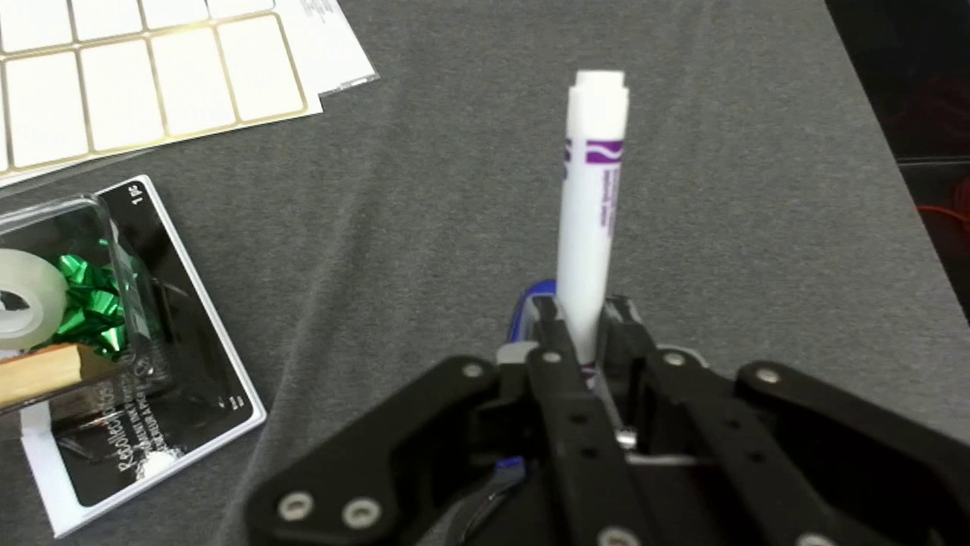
Prompt: Would a 0.1 metres slot accommodate the labels widthwise? (Y/N)
Response: Y.

Prompt: What is the distance between the camera and the labels? Use a full sentence.
Response: From the look of it, the labels are 0.431 metres from the camera.

